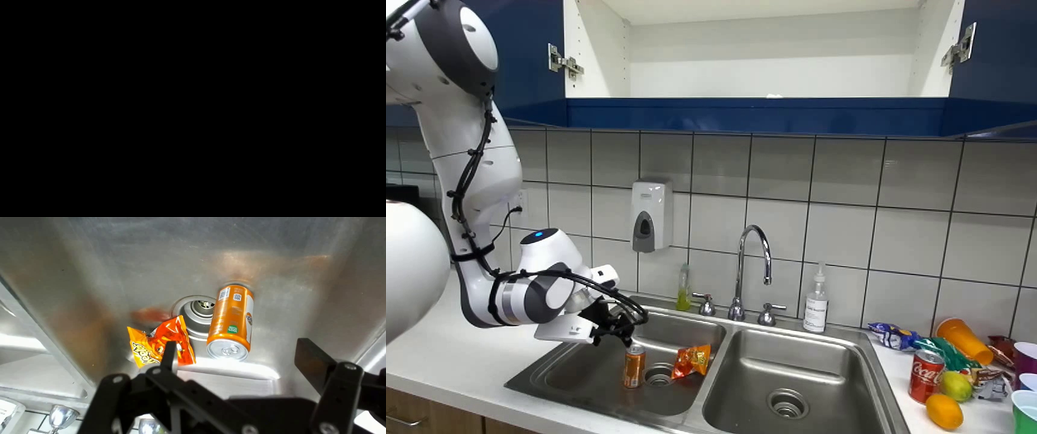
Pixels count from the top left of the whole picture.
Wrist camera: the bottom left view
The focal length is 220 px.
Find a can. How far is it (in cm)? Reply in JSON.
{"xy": [229, 315], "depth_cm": 29.0}
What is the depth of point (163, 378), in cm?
10.5
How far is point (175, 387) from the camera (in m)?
0.095
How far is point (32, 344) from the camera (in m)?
0.517
